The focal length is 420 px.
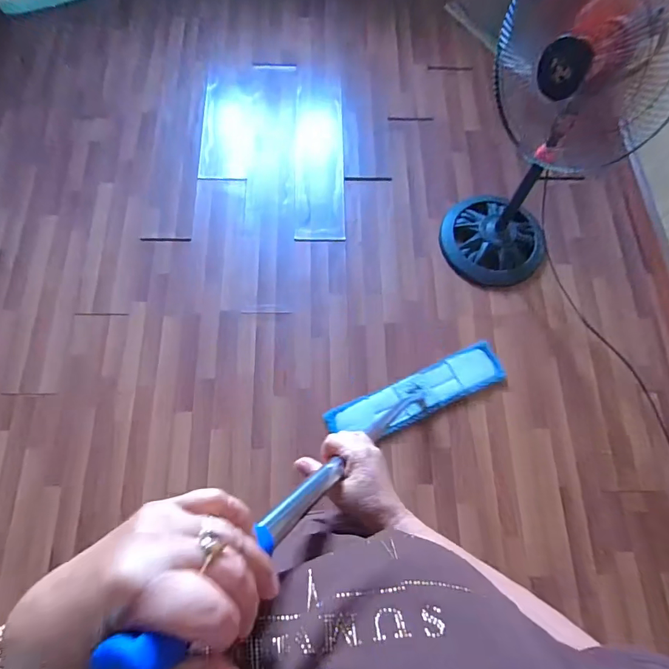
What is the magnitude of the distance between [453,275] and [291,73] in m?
1.094

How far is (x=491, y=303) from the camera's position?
1.515 meters

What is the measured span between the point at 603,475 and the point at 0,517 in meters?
1.833

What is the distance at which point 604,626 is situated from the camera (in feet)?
3.785

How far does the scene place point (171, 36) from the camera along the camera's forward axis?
1947 mm

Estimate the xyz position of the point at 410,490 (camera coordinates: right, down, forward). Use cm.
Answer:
(22.3, 47.1, 123.6)

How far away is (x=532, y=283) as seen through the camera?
1559 millimetres

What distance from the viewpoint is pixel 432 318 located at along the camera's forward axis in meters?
1.516

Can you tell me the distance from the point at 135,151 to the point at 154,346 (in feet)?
2.649

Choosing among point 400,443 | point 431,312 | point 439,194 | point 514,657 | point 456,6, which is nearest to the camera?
point 514,657

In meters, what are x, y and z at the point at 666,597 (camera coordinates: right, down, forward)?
(0.942, 0.756, 1.196)

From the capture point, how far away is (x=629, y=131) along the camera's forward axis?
0.987m

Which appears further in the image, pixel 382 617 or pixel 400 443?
pixel 400 443

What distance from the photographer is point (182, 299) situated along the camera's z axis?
4.733ft

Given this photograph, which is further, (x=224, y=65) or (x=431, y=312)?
(x=224, y=65)

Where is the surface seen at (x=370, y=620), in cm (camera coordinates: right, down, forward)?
(2.1, 17.2, 24.0)

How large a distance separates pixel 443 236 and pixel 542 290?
1.294 feet

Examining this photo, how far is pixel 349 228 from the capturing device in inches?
63.50

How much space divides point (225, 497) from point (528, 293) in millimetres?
1505

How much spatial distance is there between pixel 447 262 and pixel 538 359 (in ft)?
1.501

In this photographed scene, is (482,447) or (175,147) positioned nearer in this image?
(482,447)

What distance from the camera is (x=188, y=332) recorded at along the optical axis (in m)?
1.403

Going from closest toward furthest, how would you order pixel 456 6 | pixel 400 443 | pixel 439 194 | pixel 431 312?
pixel 400 443 < pixel 431 312 < pixel 439 194 < pixel 456 6
